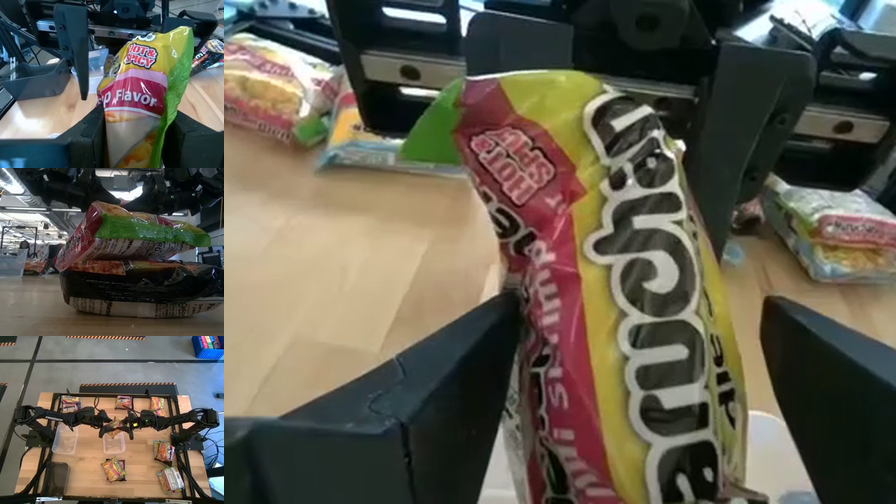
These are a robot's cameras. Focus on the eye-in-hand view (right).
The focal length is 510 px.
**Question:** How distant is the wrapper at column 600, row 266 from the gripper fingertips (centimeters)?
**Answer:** approximately 2.8 cm

